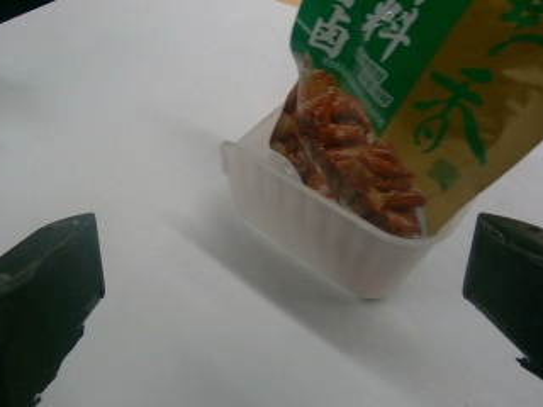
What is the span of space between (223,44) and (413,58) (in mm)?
311

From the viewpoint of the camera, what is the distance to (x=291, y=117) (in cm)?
27.5

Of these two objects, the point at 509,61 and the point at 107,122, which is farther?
the point at 107,122

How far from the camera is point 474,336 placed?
0.771 ft

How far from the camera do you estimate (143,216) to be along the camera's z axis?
0.287 meters

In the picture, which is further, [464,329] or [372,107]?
[464,329]

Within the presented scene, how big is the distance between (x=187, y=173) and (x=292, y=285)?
133 millimetres

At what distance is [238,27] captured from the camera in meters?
0.460

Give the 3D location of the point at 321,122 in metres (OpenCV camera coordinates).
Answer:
(0.032, -0.053, 0.244)

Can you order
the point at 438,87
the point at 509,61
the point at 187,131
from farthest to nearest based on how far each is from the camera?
the point at 187,131 > the point at 438,87 > the point at 509,61

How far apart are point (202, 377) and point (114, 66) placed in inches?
13.77

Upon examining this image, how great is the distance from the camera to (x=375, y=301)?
247 mm

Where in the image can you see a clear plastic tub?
(324, 229)

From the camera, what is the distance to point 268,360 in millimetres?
225

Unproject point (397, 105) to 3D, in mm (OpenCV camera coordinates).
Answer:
(63, -49, 188)

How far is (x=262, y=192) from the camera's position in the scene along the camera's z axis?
0.731 ft

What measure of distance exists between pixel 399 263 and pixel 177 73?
32.1 centimetres

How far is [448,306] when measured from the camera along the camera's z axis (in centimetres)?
24.6
